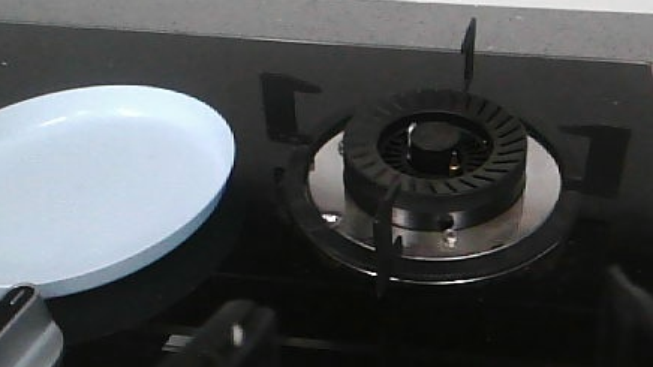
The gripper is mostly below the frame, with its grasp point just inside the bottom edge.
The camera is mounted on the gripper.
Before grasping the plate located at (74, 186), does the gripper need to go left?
Yes.

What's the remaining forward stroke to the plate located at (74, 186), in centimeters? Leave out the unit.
30.3

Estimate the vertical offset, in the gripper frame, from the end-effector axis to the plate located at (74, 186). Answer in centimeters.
down: 10.4

